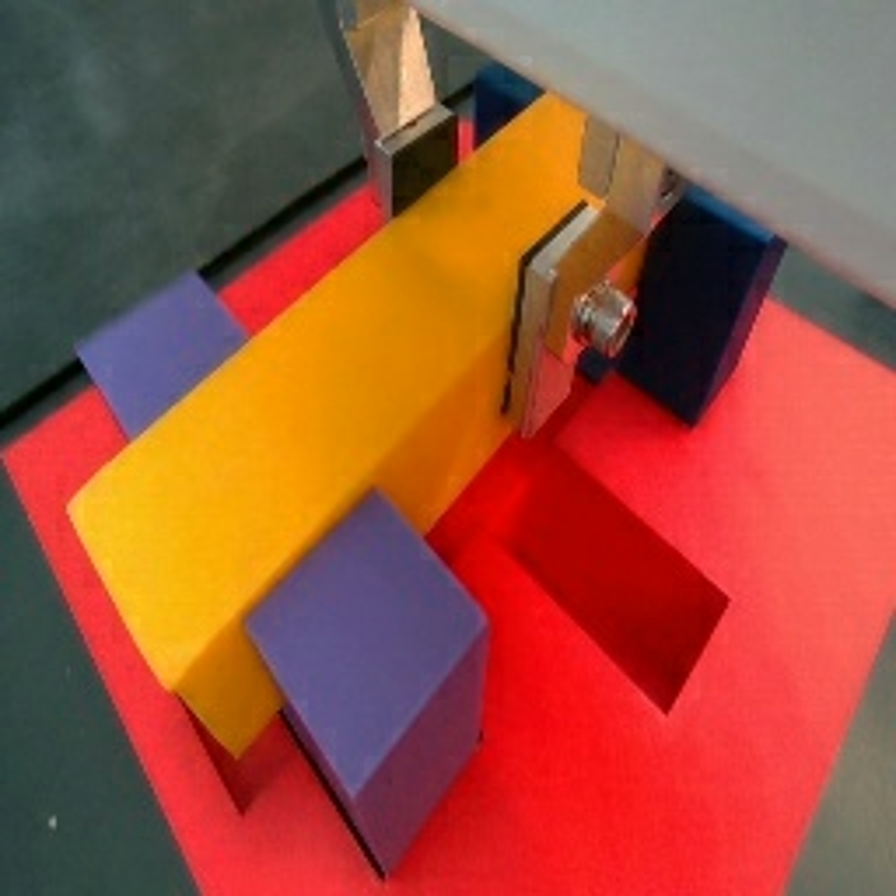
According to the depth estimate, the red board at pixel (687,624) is 17cm from the camera.
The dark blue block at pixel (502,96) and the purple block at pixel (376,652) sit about 15cm from each other.
